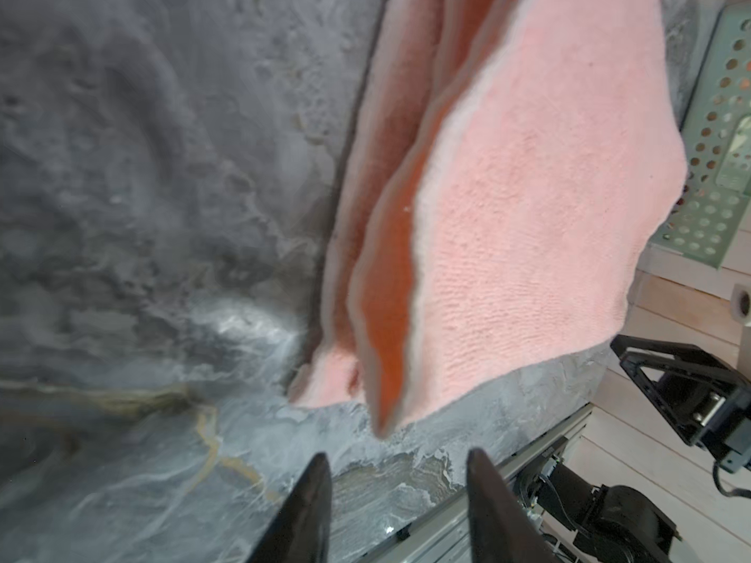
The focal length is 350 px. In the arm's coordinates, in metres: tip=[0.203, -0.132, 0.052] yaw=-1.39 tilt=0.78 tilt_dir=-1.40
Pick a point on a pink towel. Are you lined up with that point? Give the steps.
Pink towel: at (526, 198)
Going straight down, the gripper lands at: (314, 391)
Offset right in the image ≈ 0.080 m
Offset up in the image ≈ 0.050 m
Image right, in the arm's axes = (cos(yaw), sin(yaw)) = (cos(-1.39), sin(-1.39)) = (0.180, -0.984)
Image up, in the arm's axes = (-sin(yaw), cos(yaw)) = (0.984, 0.180)
Move = offset right × image right + offset up × image up = 0.080 × (0.180, -0.984) + 0.050 × (0.984, 0.180) = (0.064, -0.070) m
New position = tip + move = (0.203, -0.132) + (0.064, -0.070) = (0.267, -0.202) m
Length of the move = √(0.064² + (-0.070)²) = 0.095 m
Lined up (within 0.02 m)? 0.095 ≥ 0.02, so no
